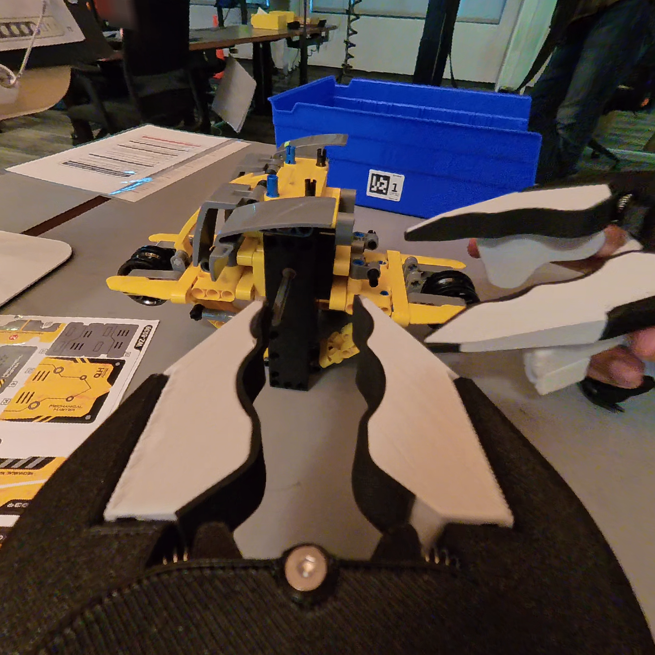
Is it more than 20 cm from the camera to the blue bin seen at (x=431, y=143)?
Yes.

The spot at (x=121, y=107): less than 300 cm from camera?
Yes.

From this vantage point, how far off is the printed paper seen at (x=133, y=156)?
The camera is 54.2 cm from the printed paper seen at (x=133, y=156).

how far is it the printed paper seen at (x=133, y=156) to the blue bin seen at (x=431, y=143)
Looks like 43.8 cm.

